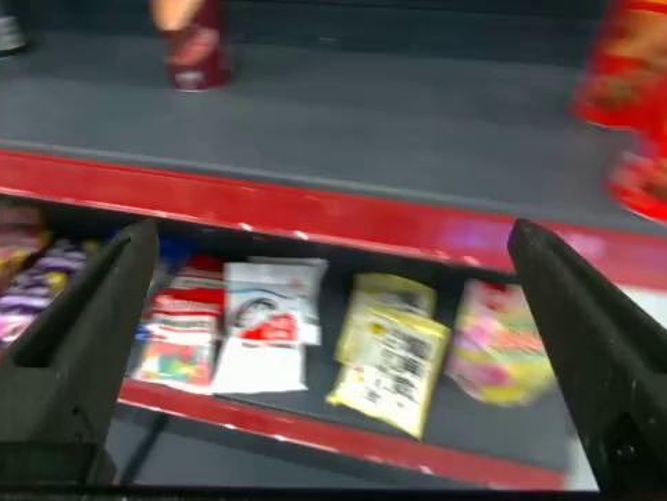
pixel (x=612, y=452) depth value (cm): 9
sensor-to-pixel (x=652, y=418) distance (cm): 8
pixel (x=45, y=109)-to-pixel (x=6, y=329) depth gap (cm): 28
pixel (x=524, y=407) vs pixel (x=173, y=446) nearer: pixel (x=524, y=407)
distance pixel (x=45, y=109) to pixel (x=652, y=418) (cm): 54
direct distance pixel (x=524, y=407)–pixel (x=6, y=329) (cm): 84
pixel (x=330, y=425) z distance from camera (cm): 66
